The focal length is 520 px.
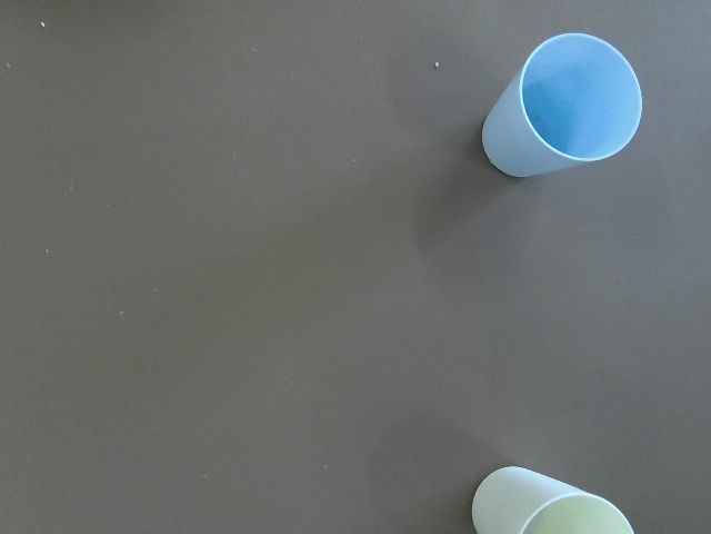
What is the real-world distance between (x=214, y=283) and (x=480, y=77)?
0.223 meters

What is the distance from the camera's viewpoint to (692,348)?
0.362 meters

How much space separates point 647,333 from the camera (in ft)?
1.174

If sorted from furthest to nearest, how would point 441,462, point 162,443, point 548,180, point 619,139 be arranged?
point 548,180
point 441,462
point 162,443
point 619,139

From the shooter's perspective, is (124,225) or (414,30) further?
(414,30)

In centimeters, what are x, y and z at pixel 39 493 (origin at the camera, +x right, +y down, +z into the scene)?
(-18.4, 13.0, 29.8)

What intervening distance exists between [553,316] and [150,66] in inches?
12.06

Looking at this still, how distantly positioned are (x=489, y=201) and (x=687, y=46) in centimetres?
19.5

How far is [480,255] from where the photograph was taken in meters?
0.344

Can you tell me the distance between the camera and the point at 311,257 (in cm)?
32.8

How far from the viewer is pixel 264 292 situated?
1.059 feet

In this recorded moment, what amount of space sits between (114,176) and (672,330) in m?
0.384

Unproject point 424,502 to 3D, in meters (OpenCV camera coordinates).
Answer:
(0.044, 0.148, 0.330)

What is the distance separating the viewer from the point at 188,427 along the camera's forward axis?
0.312m

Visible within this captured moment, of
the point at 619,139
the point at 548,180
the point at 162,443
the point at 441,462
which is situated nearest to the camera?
the point at 619,139

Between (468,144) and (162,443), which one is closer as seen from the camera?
(162,443)

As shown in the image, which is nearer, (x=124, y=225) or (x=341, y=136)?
(x=124, y=225)

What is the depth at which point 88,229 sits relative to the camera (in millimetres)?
310

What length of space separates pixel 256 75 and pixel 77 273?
0.538 feet

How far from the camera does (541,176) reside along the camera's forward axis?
35.4 cm

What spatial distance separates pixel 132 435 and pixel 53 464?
46 millimetres

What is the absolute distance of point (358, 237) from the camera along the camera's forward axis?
333 mm

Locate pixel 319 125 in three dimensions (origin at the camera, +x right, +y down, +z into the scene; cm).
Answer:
(-2.4, -9.3, 33.4)
